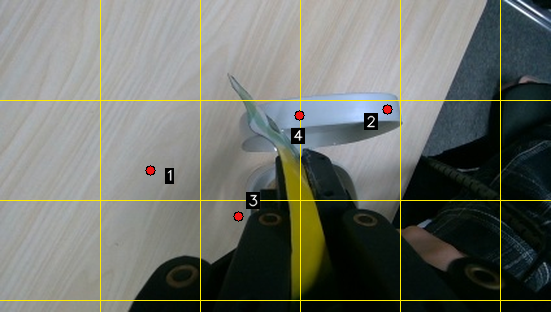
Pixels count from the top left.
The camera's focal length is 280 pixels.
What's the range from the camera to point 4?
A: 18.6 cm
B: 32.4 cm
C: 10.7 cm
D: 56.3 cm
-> C: 10.7 cm
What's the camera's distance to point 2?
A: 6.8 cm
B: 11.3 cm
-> B: 11.3 cm
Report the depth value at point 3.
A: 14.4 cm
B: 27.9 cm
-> B: 27.9 cm
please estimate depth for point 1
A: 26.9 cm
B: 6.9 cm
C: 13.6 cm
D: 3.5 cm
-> A: 26.9 cm
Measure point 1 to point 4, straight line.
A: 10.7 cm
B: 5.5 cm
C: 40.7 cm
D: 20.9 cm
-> D: 20.9 cm
